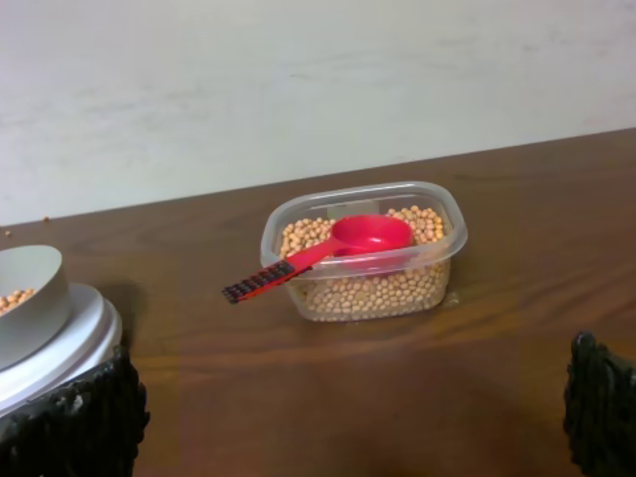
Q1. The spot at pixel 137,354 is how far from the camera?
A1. 0.369m

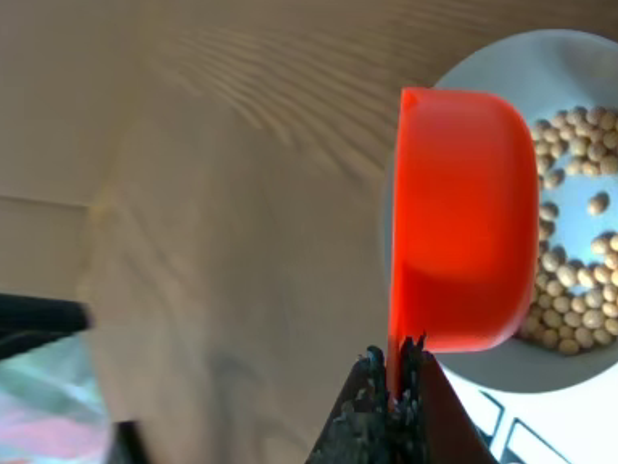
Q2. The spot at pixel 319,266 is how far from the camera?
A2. 0.391m

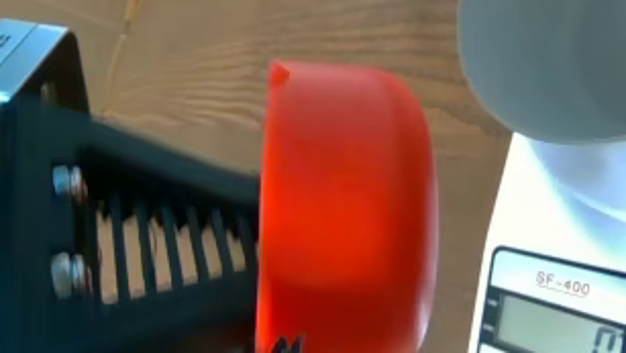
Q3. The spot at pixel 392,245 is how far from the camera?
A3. 0.107m

